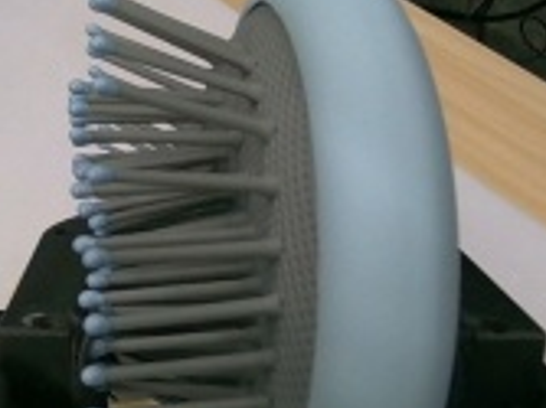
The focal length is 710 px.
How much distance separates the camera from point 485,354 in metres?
0.08

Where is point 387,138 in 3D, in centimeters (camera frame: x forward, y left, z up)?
(7.1, -1.1, 0.6)

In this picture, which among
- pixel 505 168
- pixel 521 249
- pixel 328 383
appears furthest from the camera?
pixel 505 168

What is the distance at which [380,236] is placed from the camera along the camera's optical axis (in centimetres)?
6.8

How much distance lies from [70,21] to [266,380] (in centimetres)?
37.6

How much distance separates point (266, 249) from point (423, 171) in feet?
0.06

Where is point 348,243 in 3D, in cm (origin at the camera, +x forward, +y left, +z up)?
(6.9, -0.7, -0.4)

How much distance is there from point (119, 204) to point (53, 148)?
0.29 meters

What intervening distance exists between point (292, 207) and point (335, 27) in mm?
19

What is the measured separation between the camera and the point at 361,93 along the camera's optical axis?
7.3cm

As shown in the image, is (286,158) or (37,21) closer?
(286,158)

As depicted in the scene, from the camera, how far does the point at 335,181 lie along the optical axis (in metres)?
0.07

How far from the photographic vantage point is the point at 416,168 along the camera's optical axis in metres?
0.07

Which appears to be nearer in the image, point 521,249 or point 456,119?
point 521,249

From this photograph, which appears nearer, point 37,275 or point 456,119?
point 37,275

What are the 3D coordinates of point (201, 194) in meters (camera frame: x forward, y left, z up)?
(0.085, 0.009, 0.001)

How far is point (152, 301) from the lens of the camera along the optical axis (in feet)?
0.26

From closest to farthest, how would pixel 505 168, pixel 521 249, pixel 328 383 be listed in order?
pixel 328 383 < pixel 521 249 < pixel 505 168

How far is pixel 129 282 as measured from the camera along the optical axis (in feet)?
0.26

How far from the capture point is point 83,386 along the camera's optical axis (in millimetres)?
74

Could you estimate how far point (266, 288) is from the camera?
7.9 cm

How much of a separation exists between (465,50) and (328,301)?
0.39 m

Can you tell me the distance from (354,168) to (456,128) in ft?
1.13
